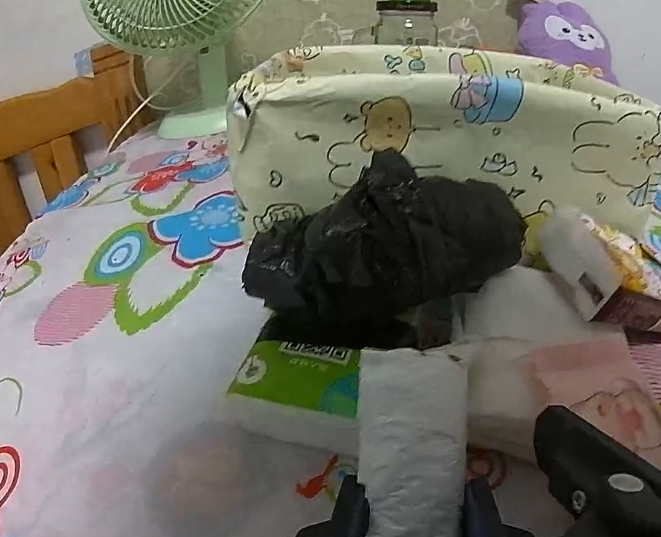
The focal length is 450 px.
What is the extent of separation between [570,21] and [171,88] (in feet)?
1.881

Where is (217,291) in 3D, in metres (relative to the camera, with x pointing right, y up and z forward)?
(-0.056, -0.010, 0.220)

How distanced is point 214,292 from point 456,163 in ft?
0.421

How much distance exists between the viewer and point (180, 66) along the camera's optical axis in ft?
1.997

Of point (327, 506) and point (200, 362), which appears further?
point (200, 362)

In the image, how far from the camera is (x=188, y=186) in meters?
0.350

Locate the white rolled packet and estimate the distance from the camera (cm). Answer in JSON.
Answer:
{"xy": [411, 446], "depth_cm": 9.4}

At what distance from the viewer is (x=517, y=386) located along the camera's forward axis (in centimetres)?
12.3

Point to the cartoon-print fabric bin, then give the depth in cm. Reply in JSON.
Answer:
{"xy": [449, 132], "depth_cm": 16.8}

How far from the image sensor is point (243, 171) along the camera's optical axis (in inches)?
6.99

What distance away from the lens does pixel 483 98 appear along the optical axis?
15.8cm

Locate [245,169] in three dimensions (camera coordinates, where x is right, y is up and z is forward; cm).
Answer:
(-3.5, 4.1, 17.7)

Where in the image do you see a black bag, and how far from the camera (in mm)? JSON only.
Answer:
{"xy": [384, 243], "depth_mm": 142}

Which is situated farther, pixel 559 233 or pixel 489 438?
pixel 559 233

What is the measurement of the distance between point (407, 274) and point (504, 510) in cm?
8.0

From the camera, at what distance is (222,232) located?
270 mm

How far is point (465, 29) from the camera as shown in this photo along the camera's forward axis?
0.582m

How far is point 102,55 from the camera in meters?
0.555

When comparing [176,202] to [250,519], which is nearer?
[250,519]

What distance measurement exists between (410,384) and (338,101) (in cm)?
10.8
